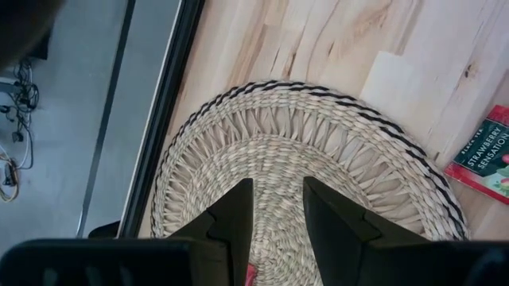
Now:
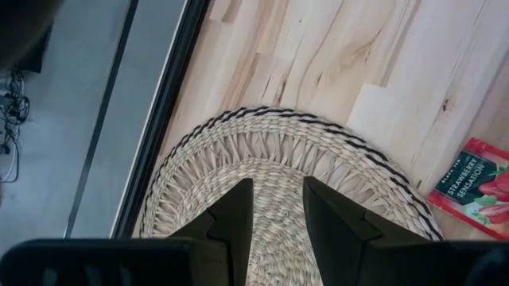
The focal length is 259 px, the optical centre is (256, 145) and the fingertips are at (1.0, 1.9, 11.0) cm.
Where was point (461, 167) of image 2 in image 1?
[483, 136]
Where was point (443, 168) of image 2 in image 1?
[463, 138]
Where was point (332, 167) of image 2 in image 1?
[344, 141]
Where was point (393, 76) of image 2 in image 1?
[410, 43]
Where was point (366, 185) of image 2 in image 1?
[380, 158]
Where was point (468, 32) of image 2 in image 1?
out of view
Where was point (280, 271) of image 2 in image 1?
[291, 247]
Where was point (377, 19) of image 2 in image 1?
out of view
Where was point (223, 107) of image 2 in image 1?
[231, 83]
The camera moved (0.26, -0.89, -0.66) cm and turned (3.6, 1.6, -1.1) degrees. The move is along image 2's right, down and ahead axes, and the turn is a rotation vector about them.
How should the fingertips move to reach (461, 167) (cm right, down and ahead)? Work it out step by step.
Same point in image 1: (483, 136)
Lens distortion: small
With the camera's turn undone = (483, 136) rotated by (-3.6, -1.6, 1.1) degrees = (471, 156)
Parallax in y = 156 − 167 = -11 px
Pixels from centre = 156 − 145 = 11 px
Depth = (focal length × move down − pixels from centre × move ahead) / parallax = (259 × (-0.89) − 11 × (-0.66)) / (-11) = (-230.51 − (-7.26)) / (-11) = -223.25 / (-11) = 20.3 cm
Right of the camera ≈ 16.4 cm
Down from the camera ≈ 1.8 cm
Offset = (right, down, depth) − fingertips = (16.4, 1.8, 20.3) − (1.0, 1.9, 11.0) = (15.4, -0.1, 9.3) cm
Is that point where the fingertips would close? no
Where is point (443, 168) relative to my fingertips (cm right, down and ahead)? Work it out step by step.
Same point in image 1: (463, 138)
Lens distortion: small
With the camera's turn undone = (463, 138) rotated by (-3.6, -1.6, 1.1) degrees = (451, 158)
Parallax in y = 158 − 168 = -10 px
Pixels from centre = 158 − 145 = 13 px
Depth = (focal length × move down − pixels from centre × move ahead) / parallax = (259 × (-0.89) − 13 × (-0.66)) / (-10) = (-230.51 − (-8.58)) / (-10) = -221.93 / (-10) = 22.2 cm
Right of the camera ≈ 16.3 cm
Down from the camera ≈ 2.1 cm
Offset = (right, down, depth) − fingertips = (16.3, 2.1, 22.2) − (1.0, 1.9, 11.0) = (15.3, 0.2, 11.2) cm
Is that point where the fingertips would close? no
